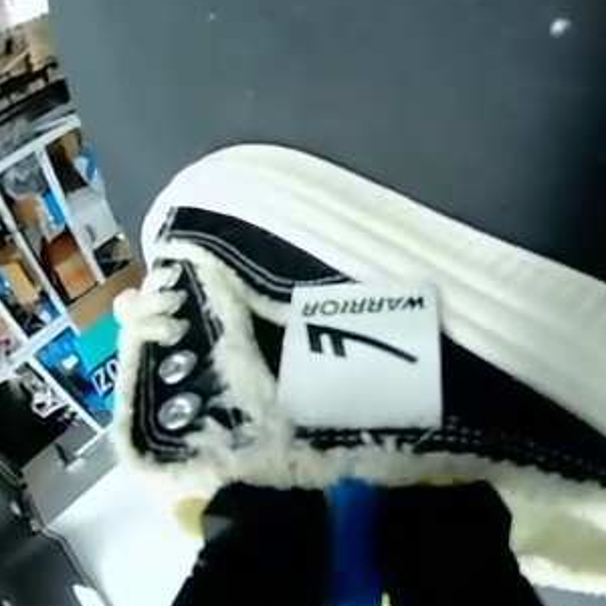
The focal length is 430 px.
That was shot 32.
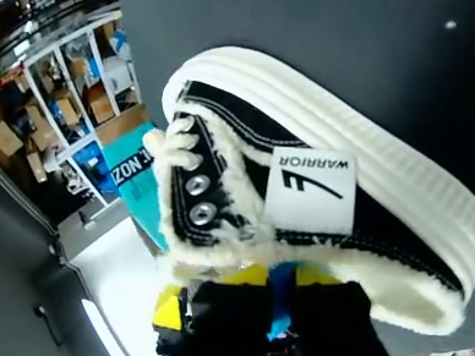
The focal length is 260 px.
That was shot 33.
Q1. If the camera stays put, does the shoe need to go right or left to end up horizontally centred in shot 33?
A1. Left.

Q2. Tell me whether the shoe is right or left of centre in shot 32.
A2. Right.

